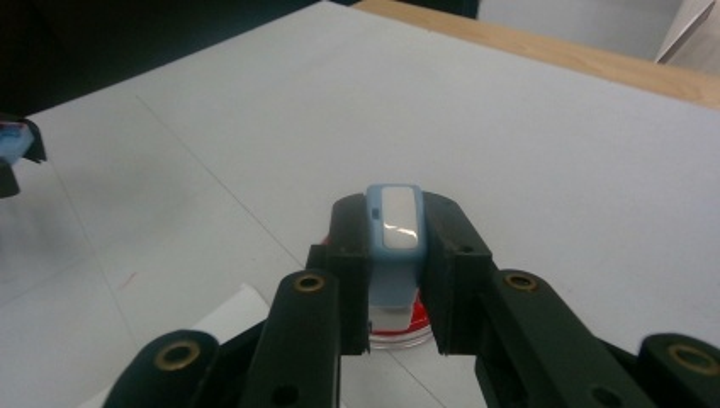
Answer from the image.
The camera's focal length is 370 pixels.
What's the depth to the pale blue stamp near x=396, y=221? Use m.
The depth is 0.090 m.
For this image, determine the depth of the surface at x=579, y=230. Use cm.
It's 21.2 cm away.
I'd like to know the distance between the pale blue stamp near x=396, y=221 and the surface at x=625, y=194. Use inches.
Straight line: 8.2 in.
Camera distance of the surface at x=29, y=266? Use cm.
23.8 cm from the camera.
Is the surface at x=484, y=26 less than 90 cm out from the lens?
yes
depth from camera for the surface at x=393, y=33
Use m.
The surface at x=393, y=33 sits about 0.428 m away.
